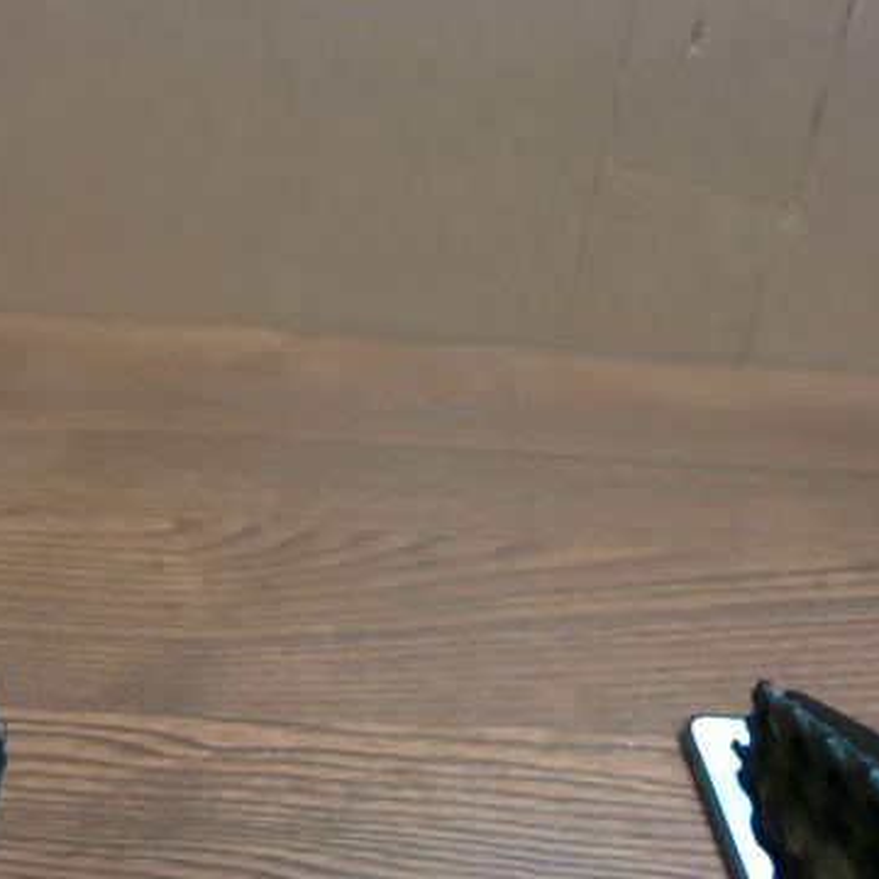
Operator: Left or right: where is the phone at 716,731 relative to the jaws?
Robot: Right
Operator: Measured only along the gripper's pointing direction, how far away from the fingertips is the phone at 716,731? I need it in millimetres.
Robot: ~153 millimetres
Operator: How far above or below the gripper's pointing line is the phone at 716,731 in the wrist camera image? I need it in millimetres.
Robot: 161 millimetres down
